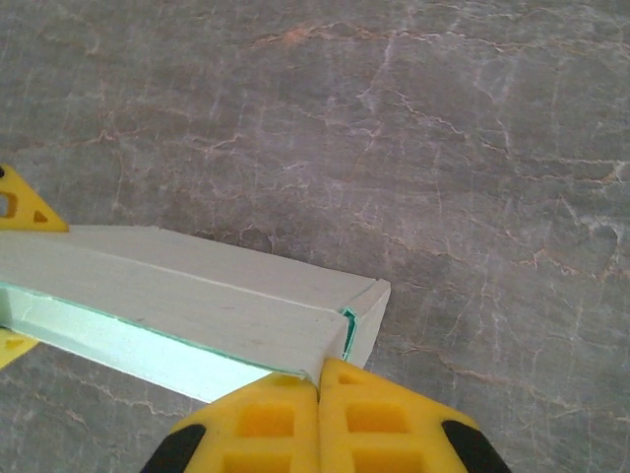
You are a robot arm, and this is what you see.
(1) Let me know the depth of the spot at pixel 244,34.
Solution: about 25.2 centimeters
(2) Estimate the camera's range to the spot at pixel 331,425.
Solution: about 6.4 centimeters
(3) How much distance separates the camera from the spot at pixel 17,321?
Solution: about 14.2 centimeters
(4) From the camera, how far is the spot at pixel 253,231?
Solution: about 23.7 centimeters
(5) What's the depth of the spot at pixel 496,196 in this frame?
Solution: about 20.4 centimeters
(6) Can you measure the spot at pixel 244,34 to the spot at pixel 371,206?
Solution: about 14.3 centimeters
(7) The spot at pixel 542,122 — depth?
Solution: about 20.1 centimeters
